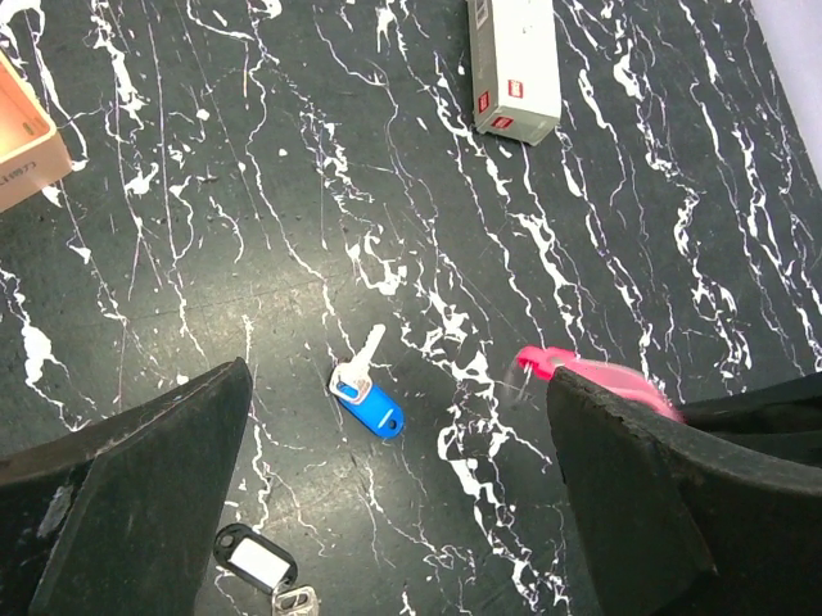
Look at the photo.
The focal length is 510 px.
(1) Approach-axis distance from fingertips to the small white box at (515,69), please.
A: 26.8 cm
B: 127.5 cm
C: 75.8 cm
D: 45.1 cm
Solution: A: 26.8 cm
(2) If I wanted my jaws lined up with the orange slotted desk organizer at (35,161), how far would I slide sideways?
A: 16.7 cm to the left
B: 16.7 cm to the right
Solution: A: 16.7 cm to the left
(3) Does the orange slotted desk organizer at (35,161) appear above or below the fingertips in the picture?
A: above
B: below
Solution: A: above
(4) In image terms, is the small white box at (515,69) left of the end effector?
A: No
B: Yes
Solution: A: No
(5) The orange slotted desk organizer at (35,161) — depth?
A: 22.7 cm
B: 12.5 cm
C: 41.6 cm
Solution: A: 22.7 cm
